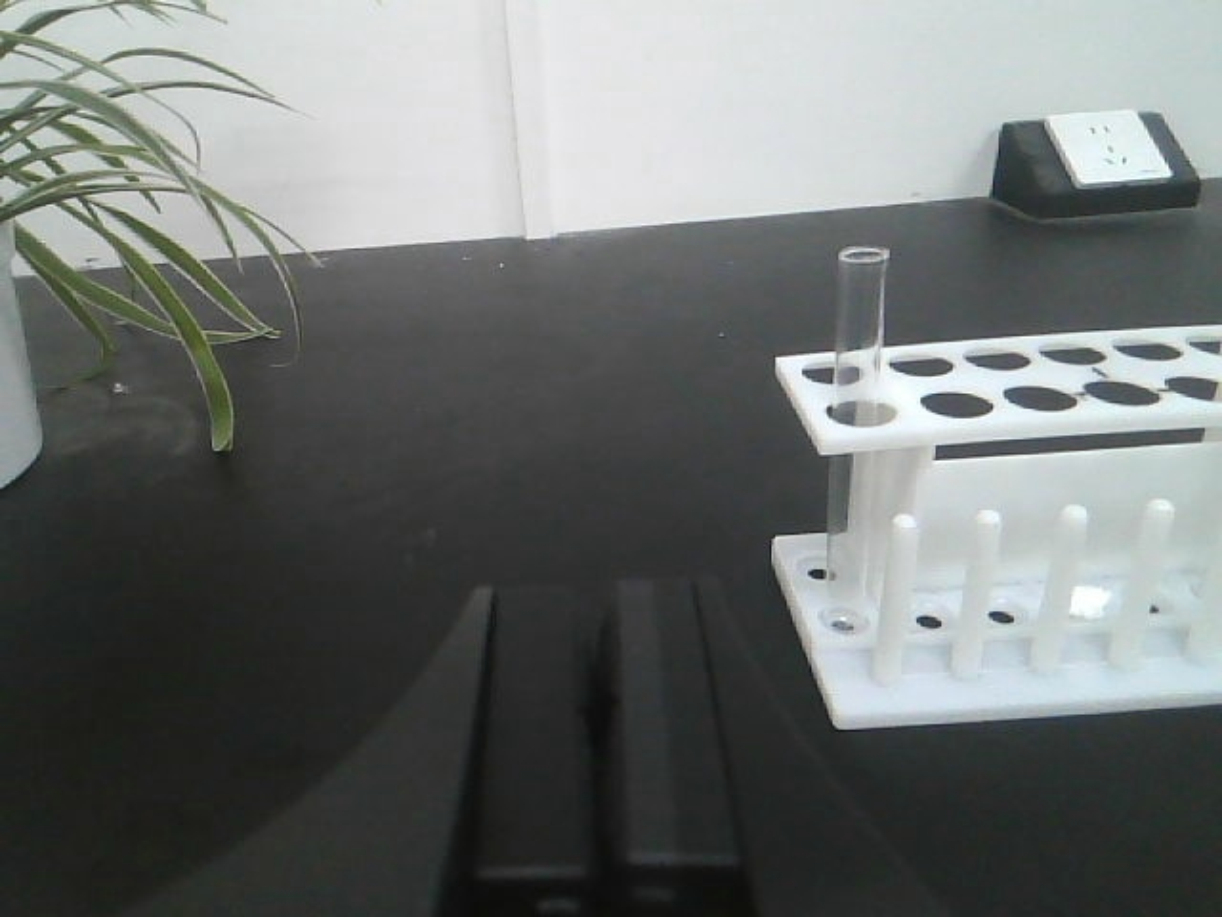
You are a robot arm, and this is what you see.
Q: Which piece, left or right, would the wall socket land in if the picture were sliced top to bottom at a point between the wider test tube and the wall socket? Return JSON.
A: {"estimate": "right"}
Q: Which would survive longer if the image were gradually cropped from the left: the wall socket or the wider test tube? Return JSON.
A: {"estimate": "the wall socket"}
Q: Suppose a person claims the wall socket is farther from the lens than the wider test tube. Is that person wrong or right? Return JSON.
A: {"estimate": "right"}
